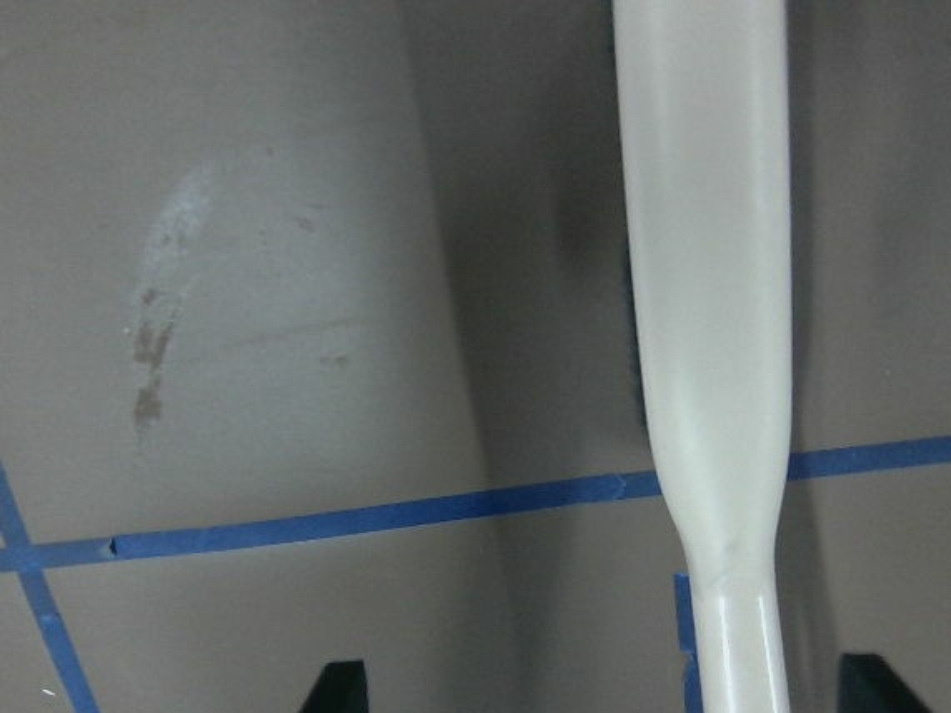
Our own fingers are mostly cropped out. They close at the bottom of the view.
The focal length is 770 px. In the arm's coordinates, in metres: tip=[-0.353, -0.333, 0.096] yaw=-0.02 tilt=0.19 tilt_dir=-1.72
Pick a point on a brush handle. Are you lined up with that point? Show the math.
Brush handle: pixel (702, 62)
Where the gripper would land: (582, 472)
Error right in the image ≈ 0.026 m
Error up in the image ≈ 0.124 m
Image right, in the arm's axes = (cos(yaw), sin(yaw)) = (cos(-0.02), sin(-0.02)) = (1.000, -0.020)
Image up, in the arm's axes = (-sin(yaw), cos(yaw)) = (0.020, 1.000)
Move = error right * image right + error up * image up = 0.026 * (1.000, -0.020) + 0.124 * (0.020, 1.000) = (0.028, 0.123) m
New position = tip + move = (-0.353, -0.333) + (0.028, 0.123) = (-0.325, -0.210) m
Length of the move = sqrt(0.028^2 + 0.123^2) = 0.126 m
Lined up (within 0.02 m)? 0.126 >= 0.02, so no
